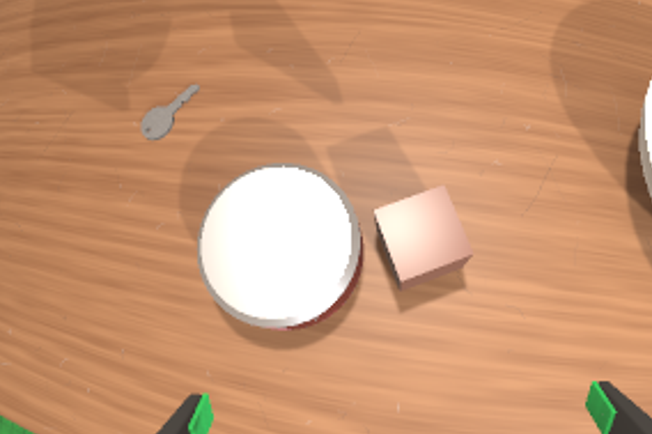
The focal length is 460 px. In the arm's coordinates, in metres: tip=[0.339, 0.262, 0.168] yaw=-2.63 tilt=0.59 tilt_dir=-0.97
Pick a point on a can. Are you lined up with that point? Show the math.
Can: pixel (281, 246)
Going straight down, the gripper lands at: (399, 380)
Offset right in the picture: about -0.056 m
Offset up in the picture: about 0.066 m
Picture right, in the arm's axes = (cos(yaw), sin(yaw)) = (cos(-2.63), sin(-2.63)) = (-0.872, -0.490)
Picture up, in the arm's axes = (-sin(yaw), cos(yaw)) = (0.490, -0.872)
Move = offset right * picture right + offset up * picture up = -0.056 * (-0.872, -0.490) + 0.066 * (0.490, -0.872) = (0.081, -0.030) m
Goal = tip + move = (0.339, 0.262) + (0.081, -0.030) = (0.420, 0.232) m
Length of the move = sqrt(0.081^2 + (-0.030)^2) = 0.086 m
Lined up (within 0.02 m)? 0.086 >= 0.02, so no
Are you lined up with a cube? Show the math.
Cube: pixel (423, 237)
Going straight down, the gripper lands at: (399, 380)
Offset right in the picture: about 0.012 m
Offset up in the picture: about 0.069 m
Picture right, in the arm's axes = (cos(yaw), sin(yaw)) = (cos(-2.63), sin(-2.63)) = (-0.872, -0.490)
Picture up, in the arm's axes = (-sin(yaw), cos(yaw)) = (0.490, -0.872)
Move = offset right * picture right + offset up * picture up = 0.012 * (-0.872, -0.490) + 0.069 * (0.490, -0.872) = (0.023, -0.066) m
Goal = tip + move = (0.339, 0.262) + (0.023, -0.066) = (0.362, 0.196) m
Length of the move = sqrt(0.023^2 + (-0.066)^2) = 0.070 m
Lined up (within 0.02 m)? 0.070 >= 0.02, so no
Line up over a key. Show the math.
Key: pixel (164, 115)
Going straight down, the gripper lands at: (399, 380)
Offset right in the picture: about -0.151 m
Offset up in the picture: about 0.165 m
Picture right, in the arm's axes = (cos(yaw), sin(yaw)) = (cos(-2.63), sin(-2.63)) = (-0.872, -0.490)
Picture up, in the arm's axes = (-sin(yaw), cos(yaw)) = (0.490, -0.872)
Move = offset right * picture right + offset up * picture up = -0.151 * (-0.872, -0.490) + 0.165 * (0.490, -0.872) = (0.213, -0.070) m
Goal = tip + move = (0.339, 0.262) + (0.213, -0.070) = (0.552, 0.192) m
Length of the move = sqrt(0.213^2 + (-0.070)^2) = 0.224 m
Lined up to begin with (within 0.02 m)? 0.224 >= 0.02, so no
